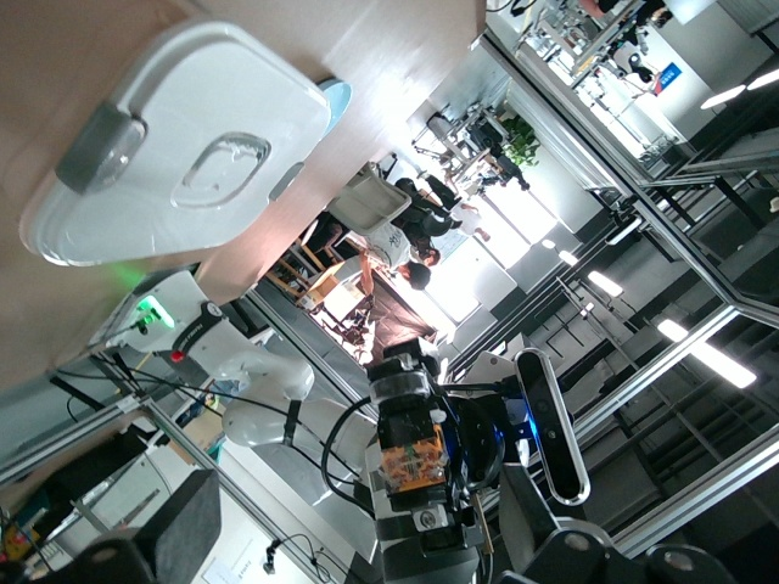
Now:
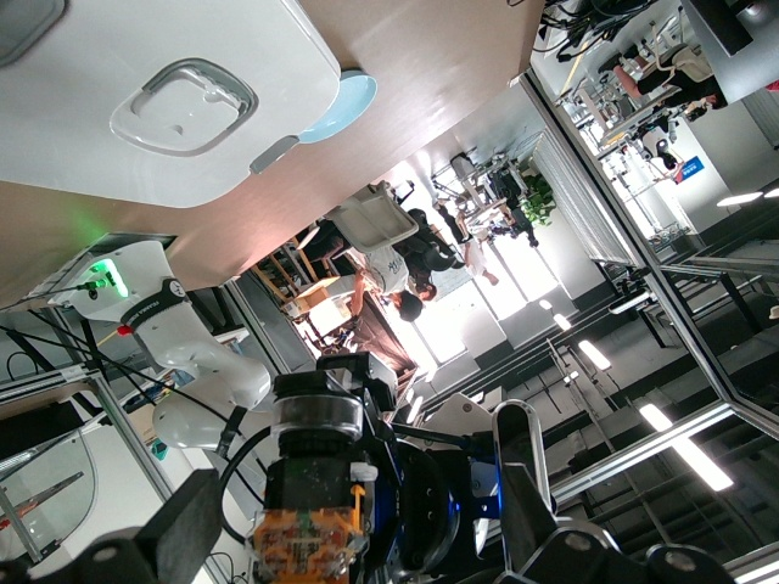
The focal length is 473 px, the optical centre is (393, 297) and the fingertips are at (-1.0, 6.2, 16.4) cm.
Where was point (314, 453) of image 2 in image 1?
[405, 410]
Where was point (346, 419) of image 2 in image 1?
[418, 385]
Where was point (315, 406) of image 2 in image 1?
[398, 382]
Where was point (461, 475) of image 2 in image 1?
[499, 411]
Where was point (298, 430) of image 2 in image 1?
[390, 398]
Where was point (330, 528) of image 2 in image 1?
[426, 451]
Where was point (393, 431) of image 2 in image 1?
[444, 389]
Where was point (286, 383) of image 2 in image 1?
[374, 371]
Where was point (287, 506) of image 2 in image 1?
[397, 444]
